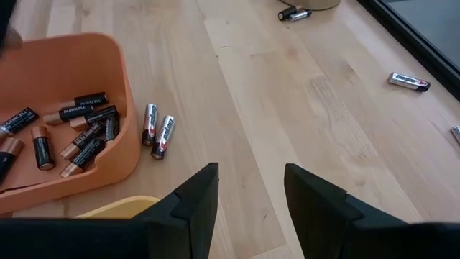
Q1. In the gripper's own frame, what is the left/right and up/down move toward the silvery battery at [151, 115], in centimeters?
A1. Left: 10.3 cm, down: 2.1 cm

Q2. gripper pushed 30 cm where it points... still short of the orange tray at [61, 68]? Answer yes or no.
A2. No

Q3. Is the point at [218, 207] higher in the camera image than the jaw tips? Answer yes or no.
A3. No

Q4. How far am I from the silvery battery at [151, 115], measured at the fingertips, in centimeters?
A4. 18.8 cm

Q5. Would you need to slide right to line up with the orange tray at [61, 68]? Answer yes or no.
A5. No

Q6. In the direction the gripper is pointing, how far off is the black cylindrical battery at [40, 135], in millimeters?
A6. 128 mm

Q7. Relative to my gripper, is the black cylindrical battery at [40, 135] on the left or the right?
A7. Left

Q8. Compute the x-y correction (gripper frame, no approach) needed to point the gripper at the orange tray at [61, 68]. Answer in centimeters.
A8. Left: 19.3 cm, up: 3.1 cm

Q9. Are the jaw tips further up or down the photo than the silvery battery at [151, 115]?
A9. Down

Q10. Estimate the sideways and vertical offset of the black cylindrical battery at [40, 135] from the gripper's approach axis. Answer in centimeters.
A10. Left: 21.2 cm, down: 3.4 cm

